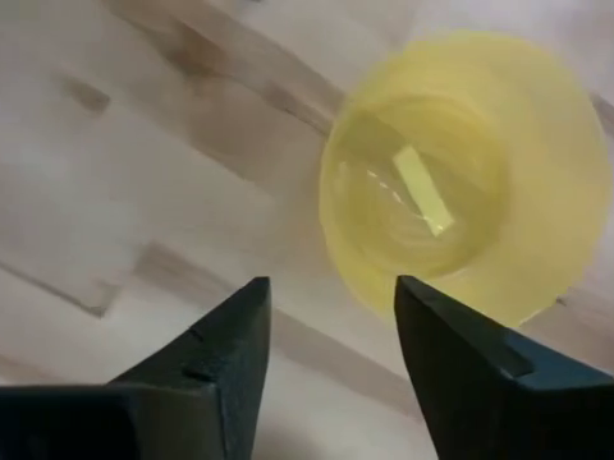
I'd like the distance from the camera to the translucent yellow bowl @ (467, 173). 197 mm
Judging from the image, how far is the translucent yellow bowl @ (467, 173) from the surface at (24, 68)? 198 mm
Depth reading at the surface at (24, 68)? 169 mm
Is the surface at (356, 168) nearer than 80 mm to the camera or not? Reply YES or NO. NO
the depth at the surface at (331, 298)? 197 mm
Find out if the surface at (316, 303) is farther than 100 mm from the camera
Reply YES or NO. YES
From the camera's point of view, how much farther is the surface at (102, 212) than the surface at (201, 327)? 104 mm
